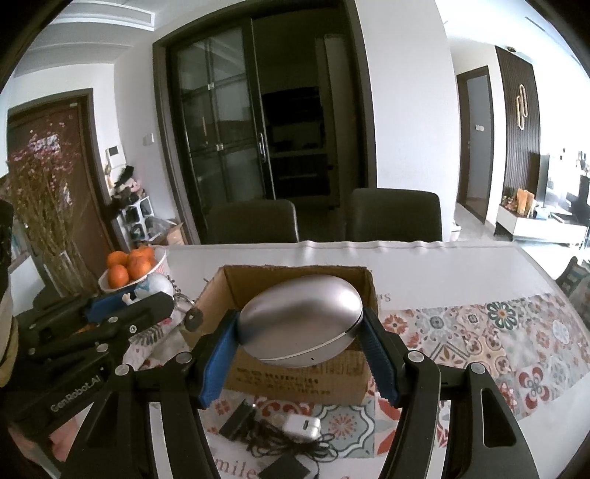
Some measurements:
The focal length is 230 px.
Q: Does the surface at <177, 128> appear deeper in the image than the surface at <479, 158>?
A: no
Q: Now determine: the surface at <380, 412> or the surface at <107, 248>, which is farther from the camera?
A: the surface at <107, 248>
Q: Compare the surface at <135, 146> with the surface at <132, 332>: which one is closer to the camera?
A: the surface at <132, 332>
